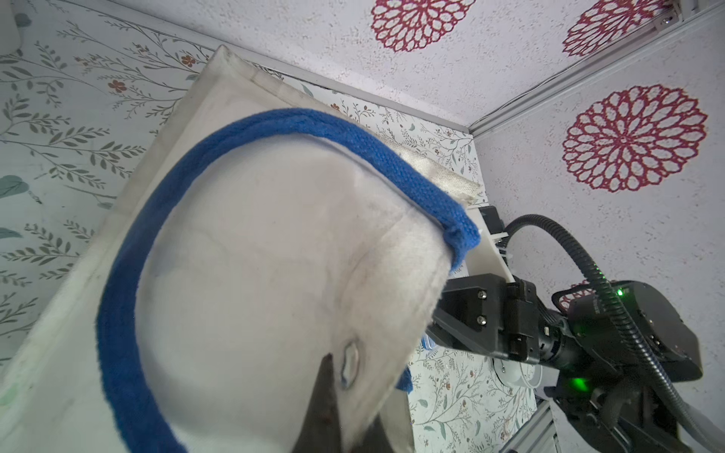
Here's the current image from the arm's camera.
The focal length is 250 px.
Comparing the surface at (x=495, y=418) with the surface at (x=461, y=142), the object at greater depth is the surface at (x=461, y=142).
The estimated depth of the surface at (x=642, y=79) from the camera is 52 centimetres.
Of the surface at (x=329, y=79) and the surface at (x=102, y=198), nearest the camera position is the surface at (x=102, y=198).
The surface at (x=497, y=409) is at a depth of 56 centimetres.
